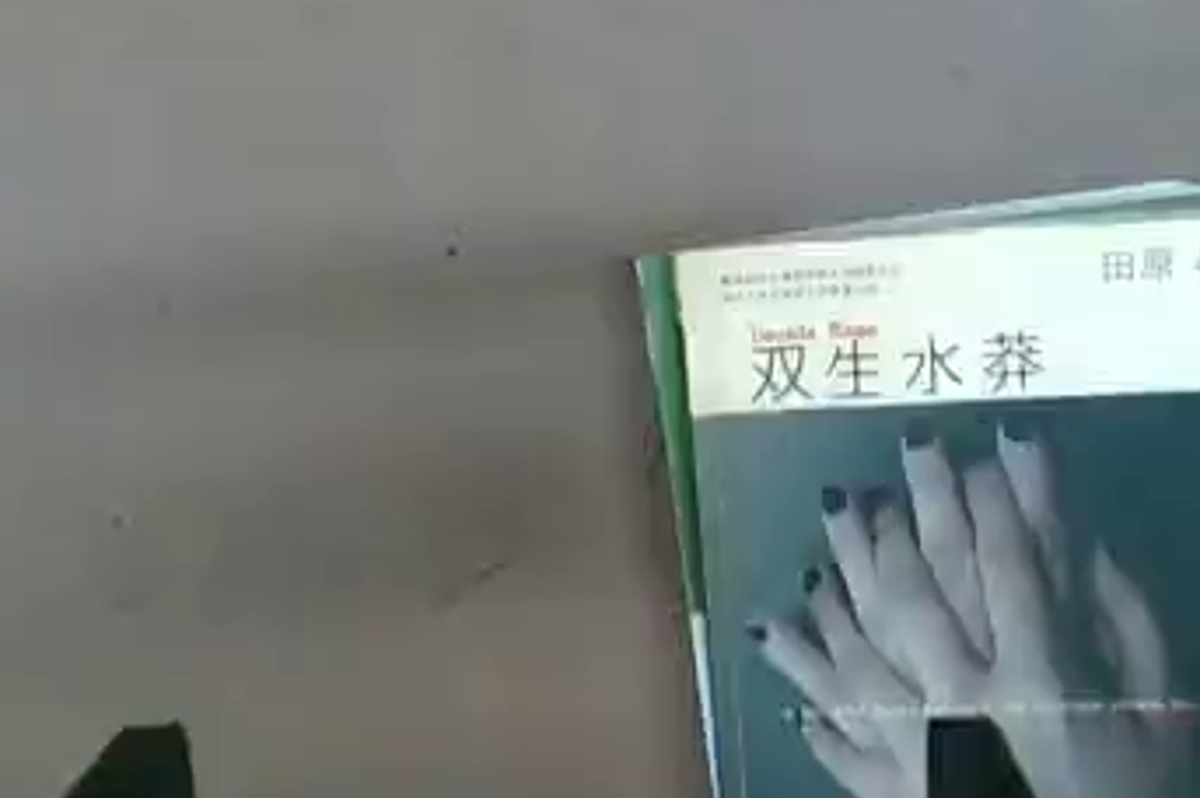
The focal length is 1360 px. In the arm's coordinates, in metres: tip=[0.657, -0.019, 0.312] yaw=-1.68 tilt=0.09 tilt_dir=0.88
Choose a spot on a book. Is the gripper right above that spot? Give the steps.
Book: pixel (963, 432)
Going straight down, the gripper lands at: (686, 388)
Offset right in the image ≈ 0.083 m
Offset up in the image ≈ -0.012 m
Image right, in the arm's axes = (cos(yaw), sin(yaw)) = (cos(-1.68), sin(-1.68)) = (-0.109, -0.994)
Image up, in the arm's axes = (-sin(yaw), cos(yaw)) = (0.994, -0.109)
Move = offset right × image right + offset up × image up = 0.083 × (-0.109, -0.994) + (-0.012) × (0.994, -0.109) = (-0.021, -0.081) m
Target = tip + move = (0.657, -0.019) + (-0.021, -0.081) = (0.636, -0.100) m
Distance to move = √((-0.021)² + (-0.081)²) = 0.084 m
Lined up (within 0.02 m)? 0.084 ≥ 0.02, so no
